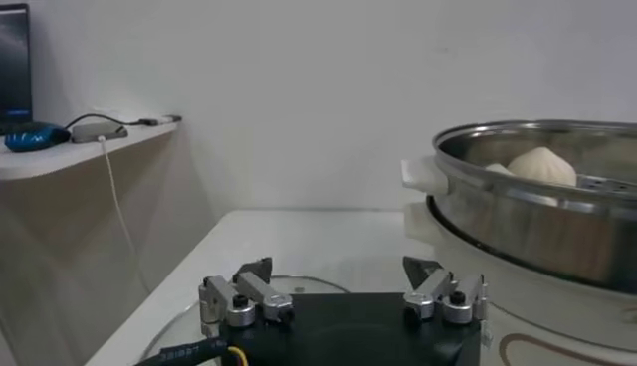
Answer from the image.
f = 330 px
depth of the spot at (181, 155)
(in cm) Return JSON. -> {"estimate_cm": 74.4}
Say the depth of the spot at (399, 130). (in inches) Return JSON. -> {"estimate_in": 25.6}
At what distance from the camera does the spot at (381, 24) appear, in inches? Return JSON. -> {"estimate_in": 23.2}
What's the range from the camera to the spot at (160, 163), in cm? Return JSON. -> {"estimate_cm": 75.9}
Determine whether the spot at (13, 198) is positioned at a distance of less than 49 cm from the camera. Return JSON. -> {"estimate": false}
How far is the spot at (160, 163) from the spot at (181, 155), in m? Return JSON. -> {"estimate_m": 0.060}
